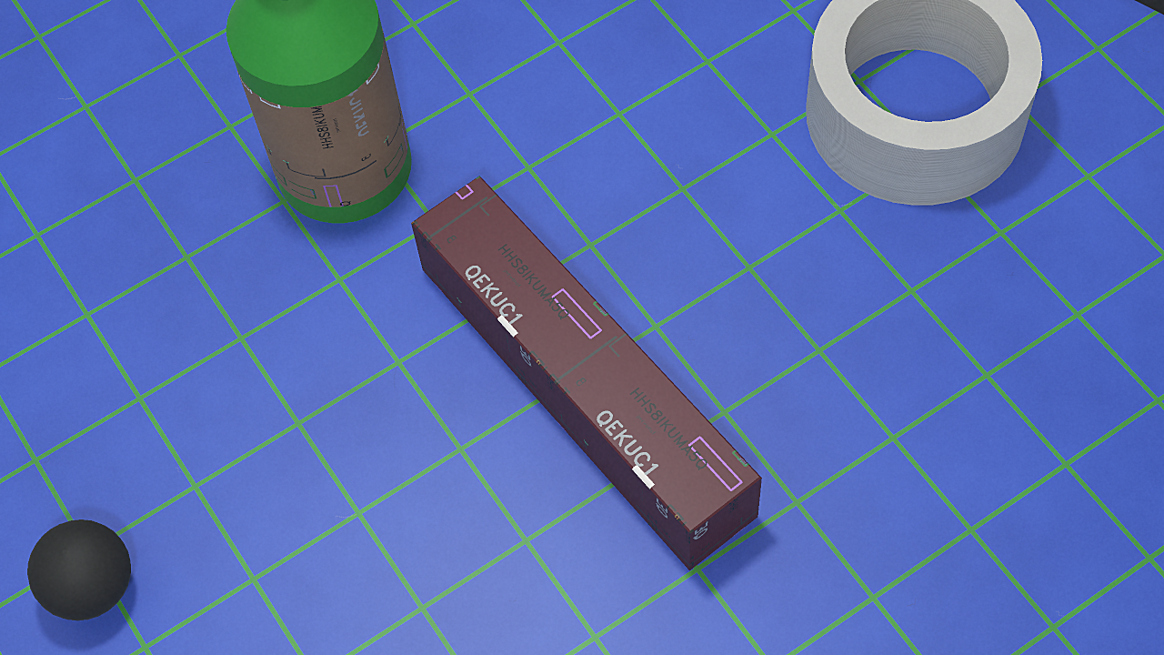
Prompt: The surface at column 522, row 381 — depth? [cm] Digits only.
Response: 84.4

Prompt: What is the true 3D distance from the ball at column 79, row 569 to the box at column 588, row 373? [cm] Digits only.
Response: 22.9

Prompt: How much is the distance from the surface at column 623, row 186 to the surface at column 269, row 12? [cm] Digits only.
Response: 20.2

Prompt: Quick one: depth of the ball at column 79, row 569? [cm] Digits only.
Response: 77.0

